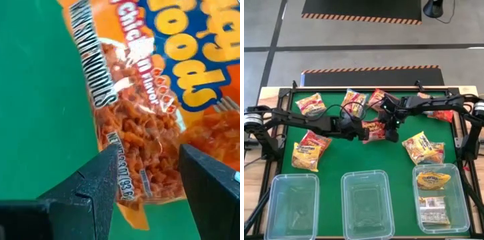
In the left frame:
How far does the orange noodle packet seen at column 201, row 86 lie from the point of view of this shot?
approximately 3.9 in

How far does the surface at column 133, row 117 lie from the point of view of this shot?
approximately 4.3 in

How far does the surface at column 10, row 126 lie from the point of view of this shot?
approximately 6.9 in

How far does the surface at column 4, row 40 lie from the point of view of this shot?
approximately 7.1 in

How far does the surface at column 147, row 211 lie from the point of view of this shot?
approximately 5.6 in

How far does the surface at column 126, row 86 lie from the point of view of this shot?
approximately 4.3 in

